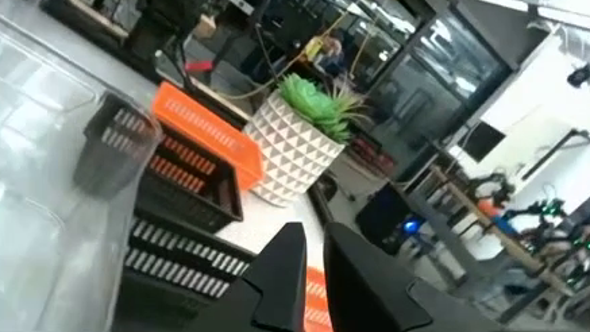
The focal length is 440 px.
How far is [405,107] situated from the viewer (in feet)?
15.937

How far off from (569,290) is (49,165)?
3880mm

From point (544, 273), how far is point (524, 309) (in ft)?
1.176

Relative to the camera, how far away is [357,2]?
4.543 meters

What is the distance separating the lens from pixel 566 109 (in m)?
4.058

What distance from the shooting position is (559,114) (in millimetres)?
4076

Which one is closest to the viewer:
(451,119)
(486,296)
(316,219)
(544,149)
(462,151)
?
(316,219)

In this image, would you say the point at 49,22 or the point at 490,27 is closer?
the point at 49,22

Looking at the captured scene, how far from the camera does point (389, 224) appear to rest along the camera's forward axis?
12.364ft

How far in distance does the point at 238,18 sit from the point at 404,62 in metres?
4.482

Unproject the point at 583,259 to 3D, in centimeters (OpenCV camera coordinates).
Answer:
(214.7, 69.9, 330.6)

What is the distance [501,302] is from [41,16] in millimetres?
3683

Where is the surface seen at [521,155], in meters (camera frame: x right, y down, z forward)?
(2.065, -0.091, 4.074)

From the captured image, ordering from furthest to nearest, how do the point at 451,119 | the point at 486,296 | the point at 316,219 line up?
the point at 451,119
the point at 486,296
the point at 316,219

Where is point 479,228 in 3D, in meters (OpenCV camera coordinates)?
(1.583, 0.539, 3.815)

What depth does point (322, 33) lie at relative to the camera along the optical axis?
15.008 feet

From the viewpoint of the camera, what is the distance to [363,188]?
4933mm

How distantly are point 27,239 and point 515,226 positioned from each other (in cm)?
363.9

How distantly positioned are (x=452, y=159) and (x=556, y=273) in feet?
4.671

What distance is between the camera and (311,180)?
2.090 ft

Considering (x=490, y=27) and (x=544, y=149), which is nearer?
(x=544, y=149)

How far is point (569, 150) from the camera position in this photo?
3.685 meters

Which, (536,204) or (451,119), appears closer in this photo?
(536,204)
